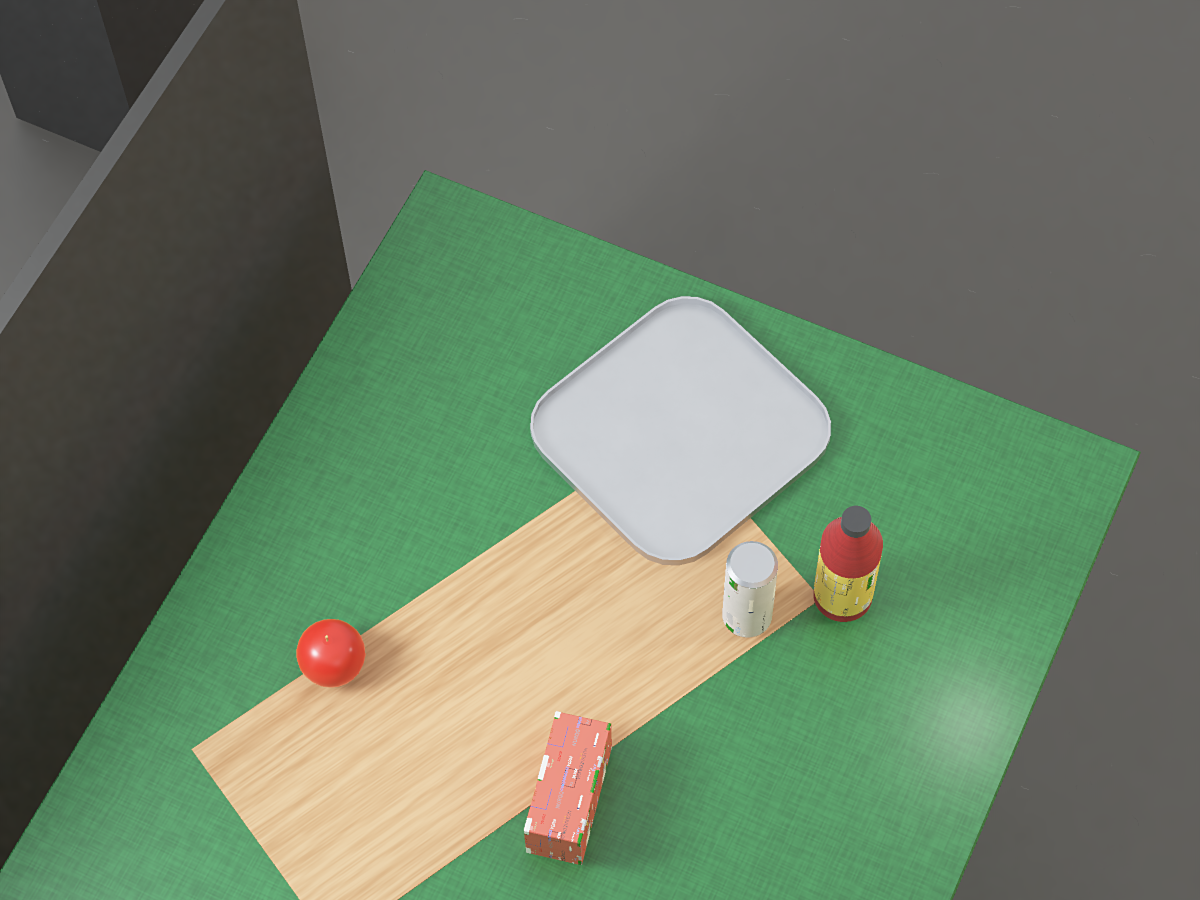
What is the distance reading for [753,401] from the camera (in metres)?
2.796

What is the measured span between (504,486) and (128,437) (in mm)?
433

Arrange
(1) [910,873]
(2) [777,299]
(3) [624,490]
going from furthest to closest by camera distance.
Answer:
(2) [777,299]
(3) [624,490]
(1) [910,873]

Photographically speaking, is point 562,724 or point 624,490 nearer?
point 562,724

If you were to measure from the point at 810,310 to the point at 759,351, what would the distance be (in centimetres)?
108.6

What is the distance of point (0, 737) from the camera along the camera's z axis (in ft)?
9.212

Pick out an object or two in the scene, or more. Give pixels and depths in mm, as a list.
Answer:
- tray (680,430): 2780 mm
- bottle (848,565): 2557 mm

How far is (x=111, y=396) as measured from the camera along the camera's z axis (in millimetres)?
2731

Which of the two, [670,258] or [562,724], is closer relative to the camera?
[562,724]

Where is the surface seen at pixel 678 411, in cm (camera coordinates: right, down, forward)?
(8.7, -4.3, 279.2)

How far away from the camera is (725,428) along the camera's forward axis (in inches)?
109.48

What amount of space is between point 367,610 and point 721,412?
17.78 inches

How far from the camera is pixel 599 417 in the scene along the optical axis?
2.789 metres

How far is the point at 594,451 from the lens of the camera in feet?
9.086

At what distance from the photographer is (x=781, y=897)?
2.534 metres

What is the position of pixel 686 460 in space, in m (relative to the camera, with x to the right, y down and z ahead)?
(0.095, 0.012, 2.763)

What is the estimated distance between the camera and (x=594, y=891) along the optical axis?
2.539m

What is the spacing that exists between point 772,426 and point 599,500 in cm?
21.2
